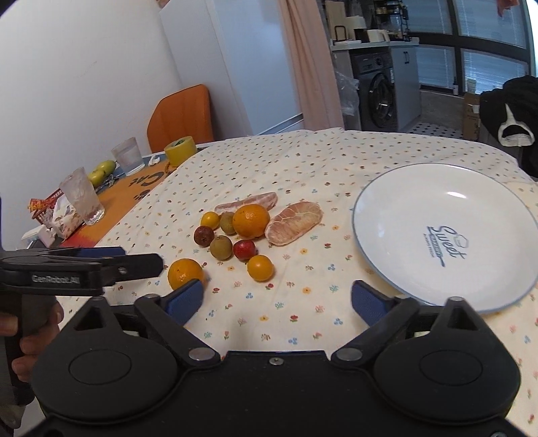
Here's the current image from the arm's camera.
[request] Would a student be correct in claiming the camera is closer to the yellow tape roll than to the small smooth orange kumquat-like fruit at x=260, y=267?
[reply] No
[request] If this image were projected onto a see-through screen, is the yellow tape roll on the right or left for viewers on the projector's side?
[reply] Left
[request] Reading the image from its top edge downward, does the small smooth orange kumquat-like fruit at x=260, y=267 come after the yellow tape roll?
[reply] Yes
